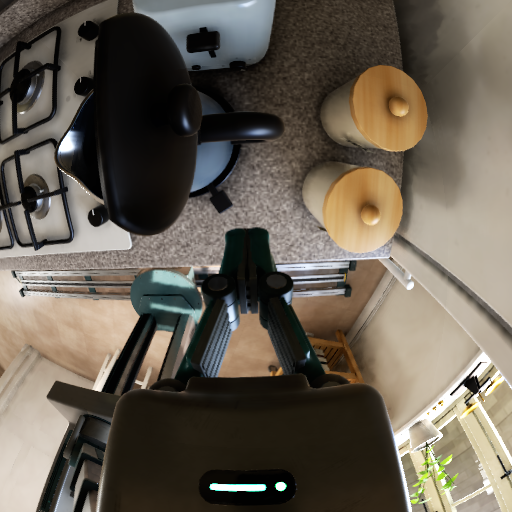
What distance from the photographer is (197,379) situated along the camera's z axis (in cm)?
5.9

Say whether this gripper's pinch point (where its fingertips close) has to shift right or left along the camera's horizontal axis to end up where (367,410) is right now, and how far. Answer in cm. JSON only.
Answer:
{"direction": "right", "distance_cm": 3.0}

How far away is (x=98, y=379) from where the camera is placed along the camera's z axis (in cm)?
154.8

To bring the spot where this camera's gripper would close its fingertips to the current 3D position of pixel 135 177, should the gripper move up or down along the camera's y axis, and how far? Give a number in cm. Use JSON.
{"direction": "up", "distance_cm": 3.3}

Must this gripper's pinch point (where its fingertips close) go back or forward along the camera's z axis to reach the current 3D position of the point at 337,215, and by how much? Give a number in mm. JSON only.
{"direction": "forward", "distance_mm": 134}

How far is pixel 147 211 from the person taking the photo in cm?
9.8

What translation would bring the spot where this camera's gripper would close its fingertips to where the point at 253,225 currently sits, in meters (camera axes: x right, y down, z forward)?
(0.000, -0.054, 0.280)

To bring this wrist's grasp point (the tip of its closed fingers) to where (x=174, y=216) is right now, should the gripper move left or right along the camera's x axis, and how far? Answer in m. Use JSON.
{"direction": "left", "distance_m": 0.041}

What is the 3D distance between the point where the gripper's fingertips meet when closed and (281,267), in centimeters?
132.8

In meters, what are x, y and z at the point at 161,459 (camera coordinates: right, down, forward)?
(-0.020, 0.043, 0.036)

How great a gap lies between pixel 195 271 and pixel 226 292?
139.6 cm

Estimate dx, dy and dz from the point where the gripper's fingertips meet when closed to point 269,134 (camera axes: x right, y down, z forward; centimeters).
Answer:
(1.5, -9.8, 4.2)

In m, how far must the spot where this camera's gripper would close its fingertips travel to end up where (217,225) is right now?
0.290

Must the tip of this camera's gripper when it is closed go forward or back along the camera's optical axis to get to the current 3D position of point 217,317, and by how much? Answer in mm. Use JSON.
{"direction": "back", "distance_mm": 49}

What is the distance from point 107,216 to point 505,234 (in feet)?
2.012

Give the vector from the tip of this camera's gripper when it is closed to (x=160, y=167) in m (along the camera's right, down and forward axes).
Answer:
(-0.039, -0.042, -0.035)

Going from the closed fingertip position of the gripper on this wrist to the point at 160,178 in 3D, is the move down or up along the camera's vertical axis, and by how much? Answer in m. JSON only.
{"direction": "up", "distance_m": 0.037}

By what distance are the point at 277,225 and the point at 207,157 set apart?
0.720 ft

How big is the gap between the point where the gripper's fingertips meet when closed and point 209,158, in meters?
0.140

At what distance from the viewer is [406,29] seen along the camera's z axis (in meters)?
0.267
